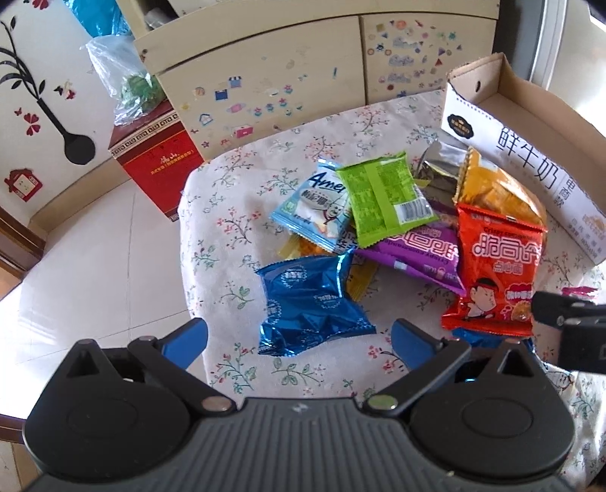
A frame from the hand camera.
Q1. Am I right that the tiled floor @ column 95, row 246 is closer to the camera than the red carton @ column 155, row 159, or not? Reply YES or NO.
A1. NO

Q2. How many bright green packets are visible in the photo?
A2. There is one bright green packet.

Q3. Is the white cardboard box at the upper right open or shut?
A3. It is open.

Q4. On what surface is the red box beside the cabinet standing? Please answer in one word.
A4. Floor

